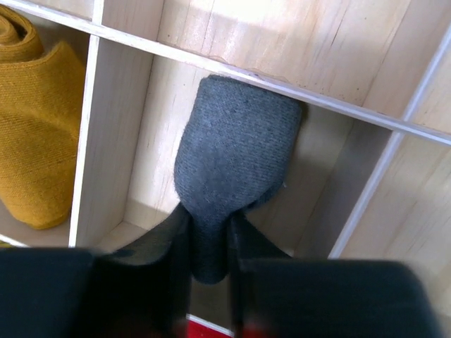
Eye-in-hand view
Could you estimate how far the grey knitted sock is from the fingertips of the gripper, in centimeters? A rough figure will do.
5 centimeters
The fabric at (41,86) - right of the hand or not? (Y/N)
N
